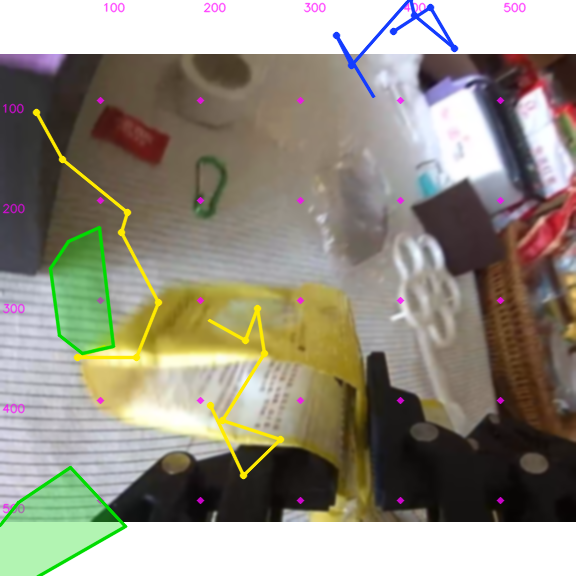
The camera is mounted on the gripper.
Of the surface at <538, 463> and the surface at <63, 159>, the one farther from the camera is the surface at <63, 159>.
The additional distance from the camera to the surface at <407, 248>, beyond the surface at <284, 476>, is 25 cm.
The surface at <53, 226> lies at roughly 15 cm from the camera.
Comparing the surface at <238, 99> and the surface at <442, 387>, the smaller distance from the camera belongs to the surface at <238, 99>.
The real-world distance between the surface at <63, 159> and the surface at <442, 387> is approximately 33 cm.
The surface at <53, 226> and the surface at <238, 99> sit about 13 cm from each other.
